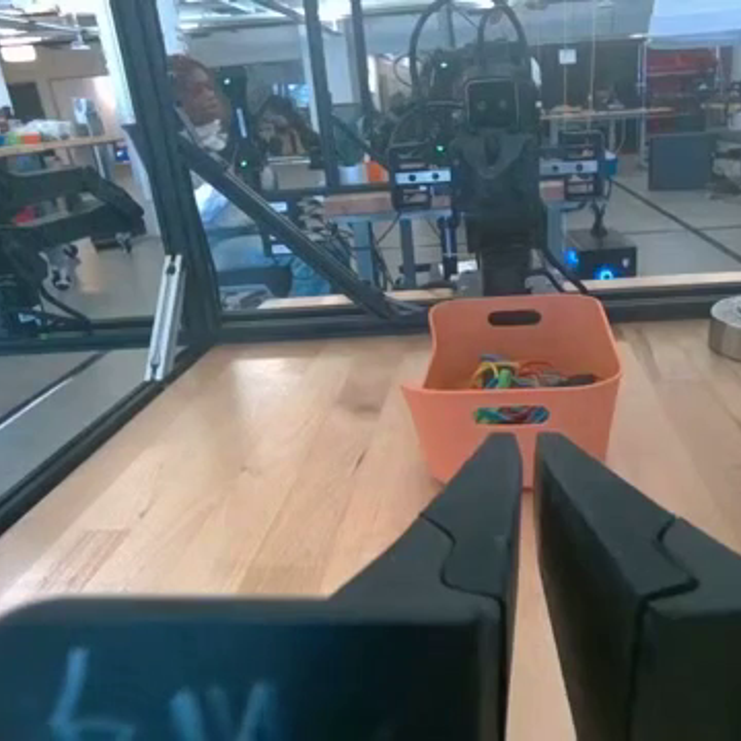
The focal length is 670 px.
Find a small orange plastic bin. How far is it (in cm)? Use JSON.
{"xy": [523, 328], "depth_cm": 58.4}
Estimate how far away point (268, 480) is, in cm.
48.0
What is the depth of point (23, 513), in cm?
46.6
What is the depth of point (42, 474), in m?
0.506
